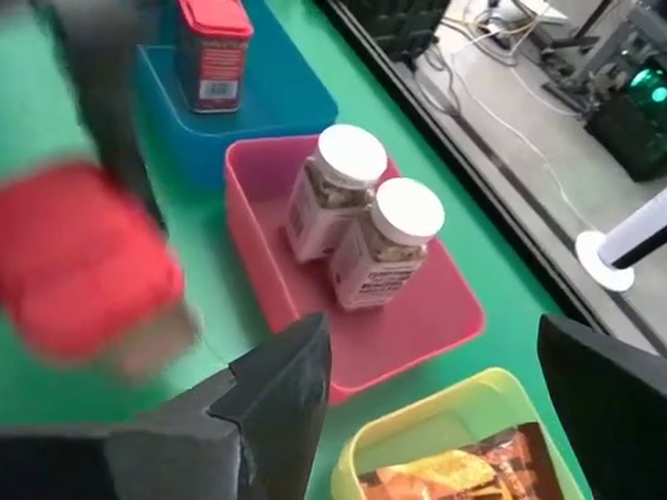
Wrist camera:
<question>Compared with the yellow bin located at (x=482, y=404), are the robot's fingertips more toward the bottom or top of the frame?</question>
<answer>top</answer>
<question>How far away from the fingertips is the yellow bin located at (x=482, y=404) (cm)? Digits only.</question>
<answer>23.0</answer>
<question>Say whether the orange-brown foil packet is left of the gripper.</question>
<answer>no</answer>
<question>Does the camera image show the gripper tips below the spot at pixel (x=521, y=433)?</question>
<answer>no</answer>
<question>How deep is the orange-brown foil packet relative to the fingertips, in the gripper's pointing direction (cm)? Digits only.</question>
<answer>11.8</answer>
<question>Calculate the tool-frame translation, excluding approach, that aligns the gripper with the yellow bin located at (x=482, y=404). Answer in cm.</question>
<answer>right 5.0, then down 15.5</answer>
